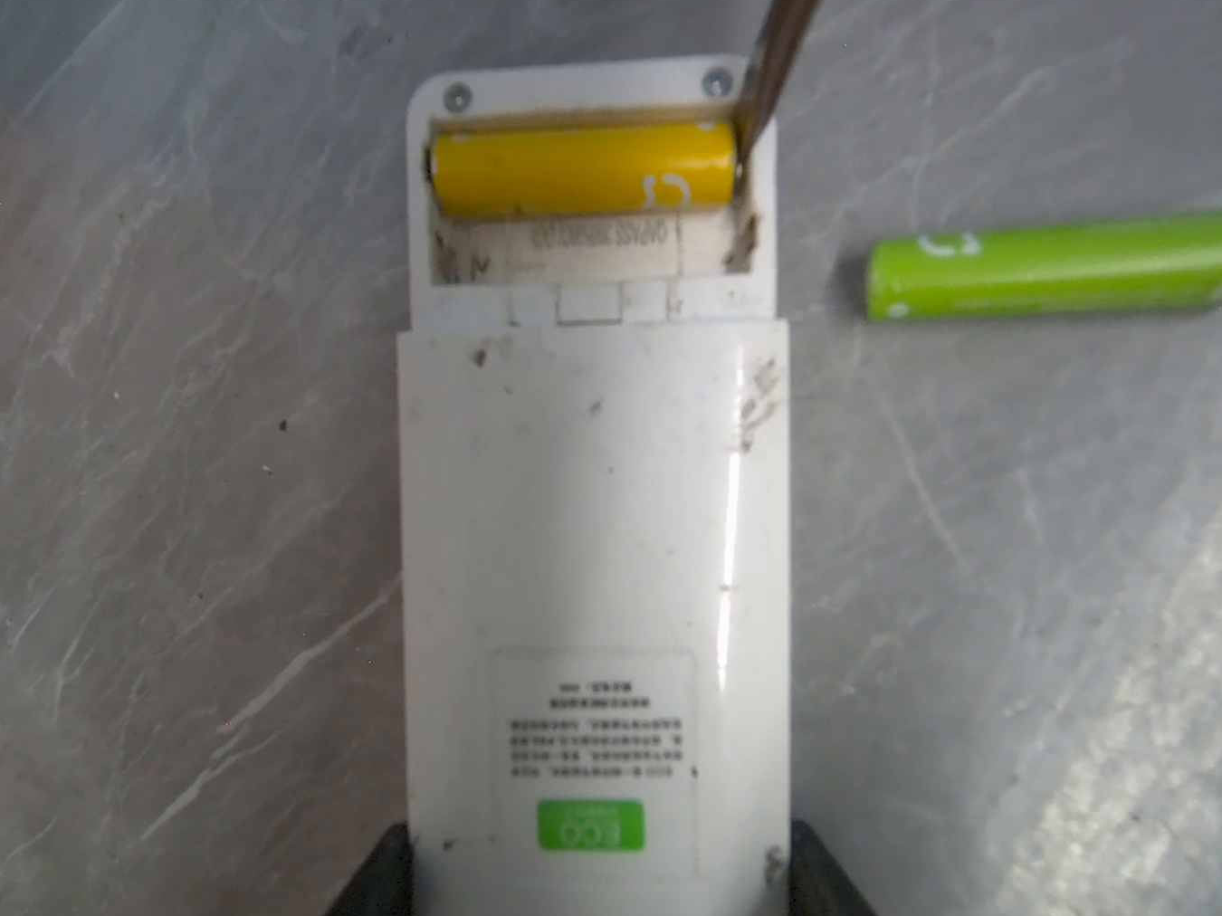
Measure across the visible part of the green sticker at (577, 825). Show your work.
Physical span ≈ 1.5 cm
Endpoints: (538, 825), (644, 825)
Apparent span = 644 - 538 = 106 px
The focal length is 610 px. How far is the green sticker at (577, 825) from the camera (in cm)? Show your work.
Depth = focal length × physical span / apparent span = 610 × 1.5 / 106 = 8.6 cm
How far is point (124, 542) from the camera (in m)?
0.151
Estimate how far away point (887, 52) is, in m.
0.089
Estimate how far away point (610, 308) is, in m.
0.084
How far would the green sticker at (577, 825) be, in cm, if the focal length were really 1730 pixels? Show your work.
Depth = focal length × physical span / apparent span = 1730 × 1.5 / 106 = 24.5 cm
